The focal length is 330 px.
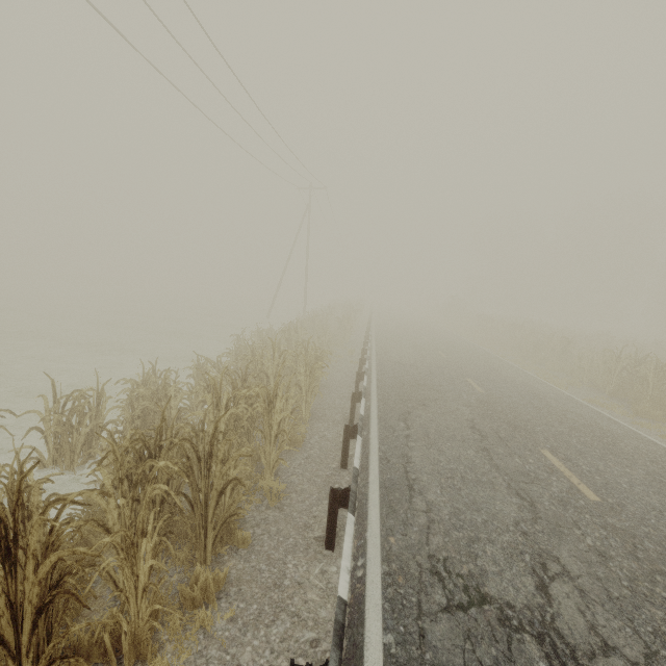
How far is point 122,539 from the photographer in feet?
10.9

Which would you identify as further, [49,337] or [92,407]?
[49,337]

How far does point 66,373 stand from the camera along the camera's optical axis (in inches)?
512

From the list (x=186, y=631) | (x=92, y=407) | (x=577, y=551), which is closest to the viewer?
(x=186, y=631)

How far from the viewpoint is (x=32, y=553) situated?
2.27 m

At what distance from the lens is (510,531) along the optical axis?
4.63m

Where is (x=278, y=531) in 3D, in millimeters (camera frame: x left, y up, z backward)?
(759, -2753, -4625)

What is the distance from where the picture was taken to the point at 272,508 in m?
5.08

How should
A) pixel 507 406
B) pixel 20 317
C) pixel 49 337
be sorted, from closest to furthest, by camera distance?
pixel 507 406
pixel 49 337
pixel 20 317

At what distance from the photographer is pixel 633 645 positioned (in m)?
3.17

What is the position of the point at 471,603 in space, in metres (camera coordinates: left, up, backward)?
(-1.47, -2.87, -3.53)

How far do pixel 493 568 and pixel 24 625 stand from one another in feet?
14.7

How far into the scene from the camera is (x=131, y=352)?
17.1m

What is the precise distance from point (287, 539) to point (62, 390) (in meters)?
10.8

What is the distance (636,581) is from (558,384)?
11463 mm

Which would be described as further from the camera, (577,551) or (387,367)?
(387,367)

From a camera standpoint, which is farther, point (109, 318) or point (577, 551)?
point (109, 318)

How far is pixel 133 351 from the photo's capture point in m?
17.4

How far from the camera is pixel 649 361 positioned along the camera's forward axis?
12.9 m

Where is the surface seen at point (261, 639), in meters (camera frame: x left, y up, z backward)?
(0.69, -2.96, -3.21)

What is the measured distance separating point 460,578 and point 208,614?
2748 mm

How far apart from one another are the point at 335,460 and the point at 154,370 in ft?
19.2
